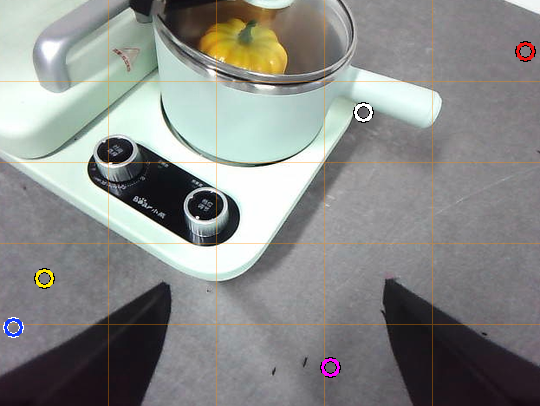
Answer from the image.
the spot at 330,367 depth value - 32 cm.
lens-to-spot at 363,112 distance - 46 cm.
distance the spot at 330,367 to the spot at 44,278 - 25 cm.
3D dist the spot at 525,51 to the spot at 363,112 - 30 cm.
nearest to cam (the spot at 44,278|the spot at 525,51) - The spot at 44,278.
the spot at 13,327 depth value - 31 cm.
